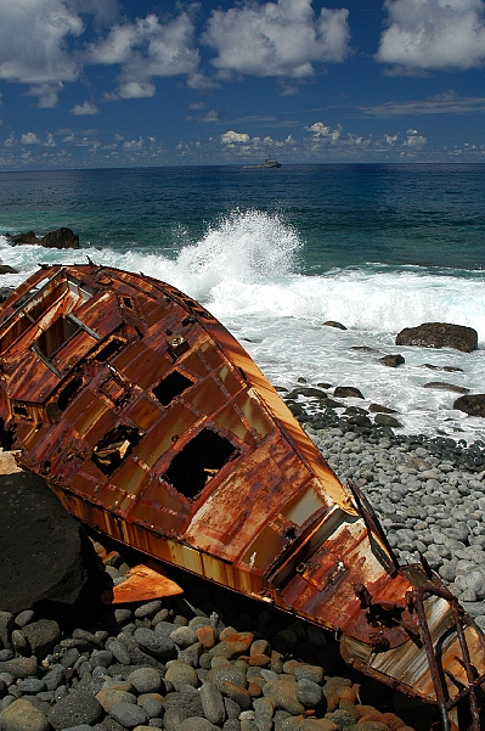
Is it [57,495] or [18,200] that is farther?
[18,200]

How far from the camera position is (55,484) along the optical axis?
264 inches

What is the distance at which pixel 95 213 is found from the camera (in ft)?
192

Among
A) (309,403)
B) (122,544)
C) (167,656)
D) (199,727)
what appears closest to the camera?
(199,727)

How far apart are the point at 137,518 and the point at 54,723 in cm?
197

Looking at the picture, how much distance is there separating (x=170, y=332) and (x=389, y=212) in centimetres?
4755

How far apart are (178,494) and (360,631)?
7.11 feet

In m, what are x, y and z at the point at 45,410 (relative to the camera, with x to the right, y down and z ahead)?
(-2.45, 0.56, 7.72)

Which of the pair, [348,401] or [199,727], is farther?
[348,401]

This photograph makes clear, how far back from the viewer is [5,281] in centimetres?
2742

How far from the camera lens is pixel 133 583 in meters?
5.88

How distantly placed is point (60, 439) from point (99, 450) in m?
0.60

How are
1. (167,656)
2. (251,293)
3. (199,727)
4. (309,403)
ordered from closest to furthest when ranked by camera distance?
(199,727)
(167,656)
(309,403)
(251,293)

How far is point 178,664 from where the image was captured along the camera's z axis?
5050 mm

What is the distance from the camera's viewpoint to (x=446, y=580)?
6497 millimetres

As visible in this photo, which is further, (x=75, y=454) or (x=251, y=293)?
(x=251, y=293)

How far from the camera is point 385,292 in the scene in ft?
71.2

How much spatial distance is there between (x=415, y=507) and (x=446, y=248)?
95.4ft

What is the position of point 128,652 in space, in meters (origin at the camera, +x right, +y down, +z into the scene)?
(-0.94, 2.36, 5.13)

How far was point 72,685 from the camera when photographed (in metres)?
4.68

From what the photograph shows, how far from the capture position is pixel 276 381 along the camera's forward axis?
13941 mm

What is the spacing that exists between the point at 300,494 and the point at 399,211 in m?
51.0

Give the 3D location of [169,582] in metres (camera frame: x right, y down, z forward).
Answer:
(-0.69, 2.04, 5.87)
